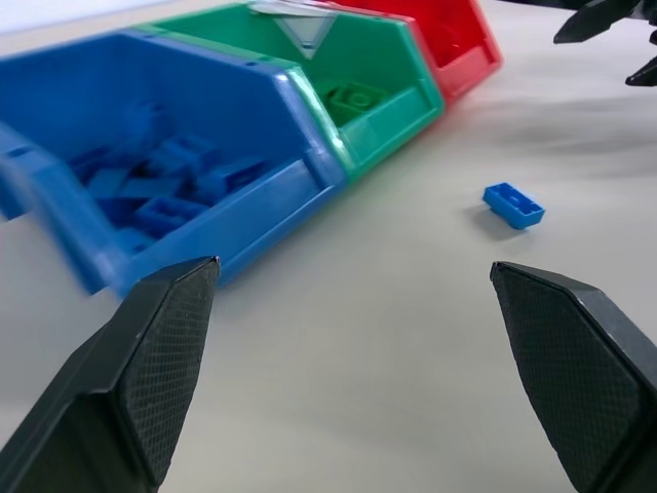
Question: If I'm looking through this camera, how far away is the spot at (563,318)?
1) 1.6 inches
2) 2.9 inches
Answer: 2) 2.9 inches

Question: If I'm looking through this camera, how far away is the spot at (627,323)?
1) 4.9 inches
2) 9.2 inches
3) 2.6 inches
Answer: 3) 2.6 inches

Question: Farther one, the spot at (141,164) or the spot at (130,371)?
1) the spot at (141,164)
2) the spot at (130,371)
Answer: 1) the spot at (141,164)

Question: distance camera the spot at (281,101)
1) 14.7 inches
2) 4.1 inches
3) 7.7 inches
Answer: 3) 7.7 inches

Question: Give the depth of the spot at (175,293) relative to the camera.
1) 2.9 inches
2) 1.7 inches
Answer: 1) 2.9 inches

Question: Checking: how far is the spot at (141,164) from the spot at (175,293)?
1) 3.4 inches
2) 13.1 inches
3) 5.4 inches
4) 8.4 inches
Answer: 4) 8.4 inches

